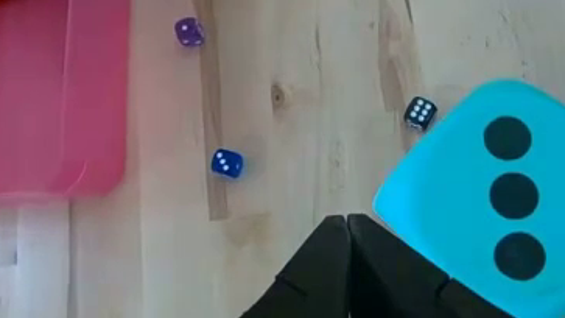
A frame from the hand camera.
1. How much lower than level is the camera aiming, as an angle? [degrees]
71
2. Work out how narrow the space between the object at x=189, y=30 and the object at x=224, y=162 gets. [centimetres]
7
